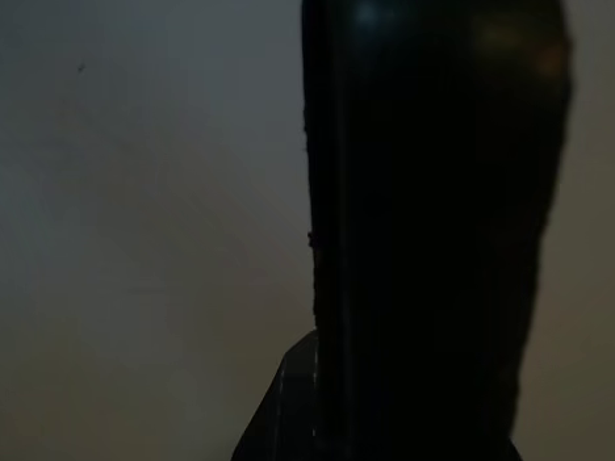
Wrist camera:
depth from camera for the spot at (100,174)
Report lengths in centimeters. The camera is 32.9 centimeters from the spot at (100,174).
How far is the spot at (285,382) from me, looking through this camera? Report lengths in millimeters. 84 millimeters.
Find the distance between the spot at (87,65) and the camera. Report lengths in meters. It's roughly 0.298 meters from the lens.
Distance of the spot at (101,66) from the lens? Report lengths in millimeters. Depth: 300 millimeters.
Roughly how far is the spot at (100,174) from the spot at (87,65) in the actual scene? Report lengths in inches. Roughly 2.6 inches in a straight line.
